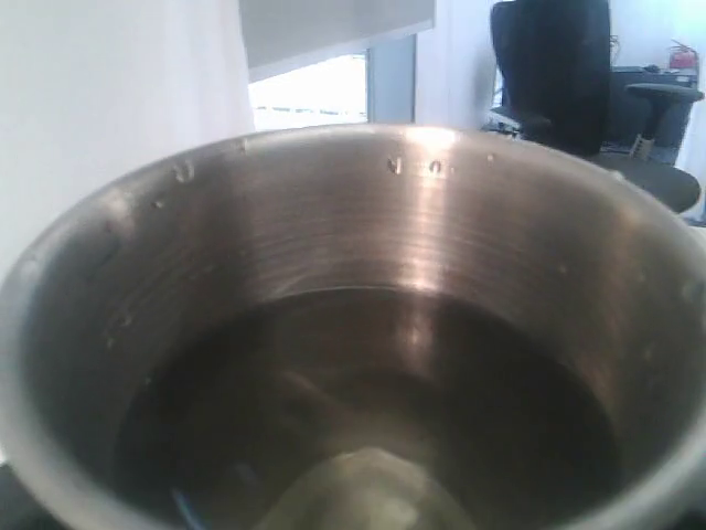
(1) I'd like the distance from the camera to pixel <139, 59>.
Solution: The camera is 0.61 meters from pixel <139, 59>.
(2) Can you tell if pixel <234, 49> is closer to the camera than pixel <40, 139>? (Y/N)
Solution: N
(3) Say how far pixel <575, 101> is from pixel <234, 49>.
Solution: Somewhere around 1.35 meters.
